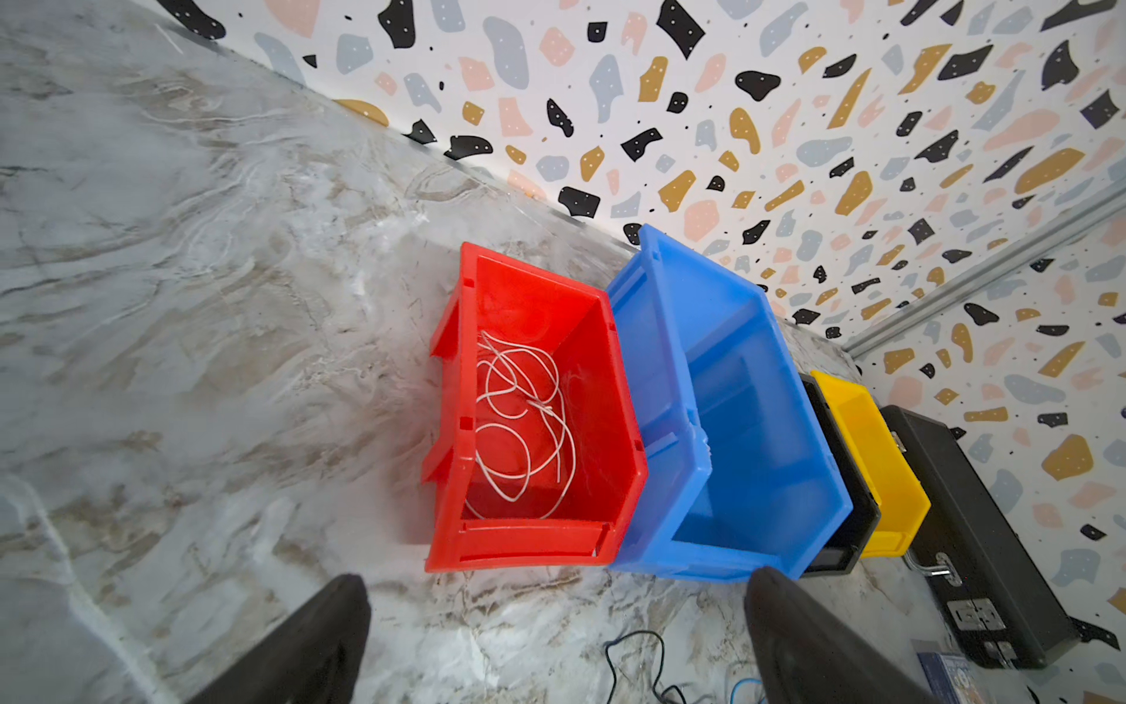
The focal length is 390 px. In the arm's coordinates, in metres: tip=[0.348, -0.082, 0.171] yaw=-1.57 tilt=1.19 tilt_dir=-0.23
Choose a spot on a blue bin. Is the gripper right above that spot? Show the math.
Blue bin: pixel (745, 504)
Where the gripper would land: (403, 643)
Offset right in the image ~ 0.253 m
Offset up in the image ~ 0.099 m
Image right, in the arm's axes = (cos(yaw), sin(yaw)) = (cos(-1.57), sin(-1.57)) = (0.001, -1.000)
Image up, in the arm's axes = (-sin(yaw), cos(yaw)) = (1.000, 0.001)
Move = offset right * image right + offset up * image up = 0.253 * (0.001, -1.000) + 0.099 * (1.000, 0.001) = (0.099, -0.253) m
Target = tip + move = (0.348, -0.082) + (0.099, -0.253) = (0.447, -0.335) m
Length of the move = sqrt(0.099**2 + (-0.253)**2) = 0.272 m
Lined up (within 0.02 m)? 0.272 >= 0.02, so no
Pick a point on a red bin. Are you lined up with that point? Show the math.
Red bin: pixel (510, 299)
Where the gripper would land: (403, 643)
Offset right in the image ~ 0.020 m
Offset up in the image ~ 0.199 m
Image right, in the arm's axes = (cos(yaw), sin(yaw)) = (cos(-1.57), sin(-1.57)) = (0.001, -1.000)
Image up, in the arm's axes = (-sin(yaw), cos(yaw)) = (1.000, 0.001)
Move = offset right * image right + offset up * image up = 0.020 * (0.001, -1.000) + 0.199 * (1.000, 0.001) = (0.199, -0.020) m
Target = tip + move = (0.348, -0.082) + (0.199, -0.020) = (0.547, -0.102) m
Length of the move = sqrt(0.199**2 + (-0.020)**2) = 0.200 m
Lined up (within 0.02 m)? 0.200 >= 0.02, so no
